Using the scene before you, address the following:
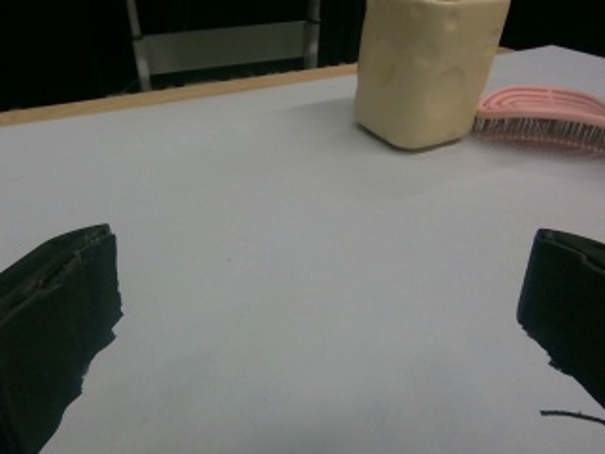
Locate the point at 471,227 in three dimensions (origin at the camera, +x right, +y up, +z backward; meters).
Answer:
(0.106, -0.001, -0.264)

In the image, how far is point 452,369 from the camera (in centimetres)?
18.1

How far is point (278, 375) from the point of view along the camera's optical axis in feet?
0.570

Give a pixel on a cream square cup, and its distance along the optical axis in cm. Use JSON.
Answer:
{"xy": [428, 67], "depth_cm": 29.5}

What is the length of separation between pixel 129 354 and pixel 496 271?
19.5cm

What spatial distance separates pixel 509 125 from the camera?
1.197 ft

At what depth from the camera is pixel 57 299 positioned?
6.6 centimetres

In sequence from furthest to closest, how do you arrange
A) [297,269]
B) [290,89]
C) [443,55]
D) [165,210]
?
[290,89] → [443,55] → [165,210] → [297,269]

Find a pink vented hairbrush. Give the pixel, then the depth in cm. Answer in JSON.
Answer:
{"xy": [556, 118], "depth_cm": 34.2}

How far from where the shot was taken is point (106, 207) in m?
0.262

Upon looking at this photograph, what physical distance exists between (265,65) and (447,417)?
73.89 inches

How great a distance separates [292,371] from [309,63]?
1.859 meters

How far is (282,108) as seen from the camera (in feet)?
1.332

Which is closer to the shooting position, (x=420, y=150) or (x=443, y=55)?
(x=443, y=55)

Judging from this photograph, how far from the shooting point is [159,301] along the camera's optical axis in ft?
0.661

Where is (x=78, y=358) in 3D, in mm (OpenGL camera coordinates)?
(-41, -24, -72)

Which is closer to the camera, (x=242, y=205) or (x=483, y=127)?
(x=242, y=205)

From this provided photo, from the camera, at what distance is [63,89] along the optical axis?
1533 millimetres

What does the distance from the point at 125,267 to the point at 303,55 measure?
1.833m
